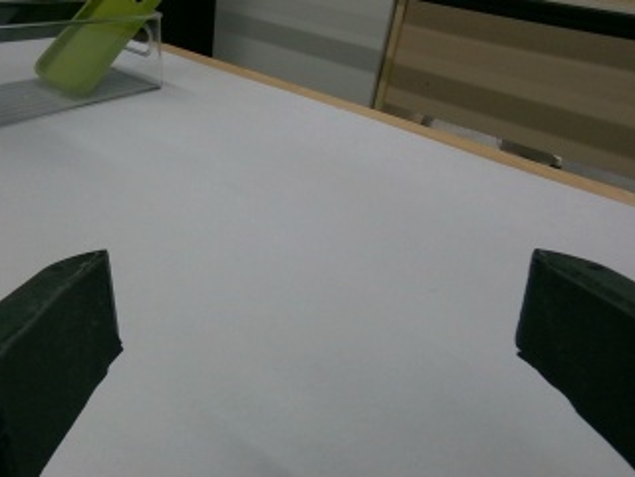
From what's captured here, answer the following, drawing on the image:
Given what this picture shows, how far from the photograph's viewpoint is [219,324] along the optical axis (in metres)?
0.20

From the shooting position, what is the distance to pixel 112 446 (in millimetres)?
147

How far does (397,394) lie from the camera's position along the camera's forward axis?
186 millimetres

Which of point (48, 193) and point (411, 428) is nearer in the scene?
point (411, 428)

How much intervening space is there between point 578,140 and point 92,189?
1.40 meters

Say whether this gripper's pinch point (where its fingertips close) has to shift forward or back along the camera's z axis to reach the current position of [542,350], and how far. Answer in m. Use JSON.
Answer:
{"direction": "back", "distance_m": 0.019}

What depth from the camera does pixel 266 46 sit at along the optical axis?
65.68 inches

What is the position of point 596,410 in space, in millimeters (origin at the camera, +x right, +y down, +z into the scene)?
(50, 31, 82)

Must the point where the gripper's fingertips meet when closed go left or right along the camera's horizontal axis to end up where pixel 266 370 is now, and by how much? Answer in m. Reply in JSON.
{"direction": "left", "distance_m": 0.021}

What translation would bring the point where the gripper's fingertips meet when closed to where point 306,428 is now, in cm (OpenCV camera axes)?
(-0.3, 6.5, 5.4)

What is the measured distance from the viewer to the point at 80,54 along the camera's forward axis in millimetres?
366

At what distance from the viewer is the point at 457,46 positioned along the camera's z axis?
1360mm

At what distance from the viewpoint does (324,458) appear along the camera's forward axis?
15.8 cm

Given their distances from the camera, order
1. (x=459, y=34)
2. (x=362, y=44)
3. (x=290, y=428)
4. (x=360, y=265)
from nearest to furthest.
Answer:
(x=290, y=428)
(x=360, y=265)
(x=459, y=34)
(x=362, y=44)

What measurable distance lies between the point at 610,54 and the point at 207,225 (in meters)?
1.32

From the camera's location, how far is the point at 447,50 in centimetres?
138.1

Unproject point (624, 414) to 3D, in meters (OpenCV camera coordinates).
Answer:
(0.051, 0.030, 0.077)

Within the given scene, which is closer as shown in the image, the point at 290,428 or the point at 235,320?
the point at 290,428

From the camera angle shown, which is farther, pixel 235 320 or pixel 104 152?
pixel 104 152

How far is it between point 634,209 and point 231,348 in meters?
0.35

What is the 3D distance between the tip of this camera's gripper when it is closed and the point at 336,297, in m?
0.12

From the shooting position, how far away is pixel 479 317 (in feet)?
0.77

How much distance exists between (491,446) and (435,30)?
56.35 inches

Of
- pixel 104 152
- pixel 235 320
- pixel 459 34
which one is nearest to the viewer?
pixel 235 320

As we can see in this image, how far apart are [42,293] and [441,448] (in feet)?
0.51

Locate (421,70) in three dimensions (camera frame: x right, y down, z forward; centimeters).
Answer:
(33.8, -55.1, 144.9)

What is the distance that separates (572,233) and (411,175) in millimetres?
122
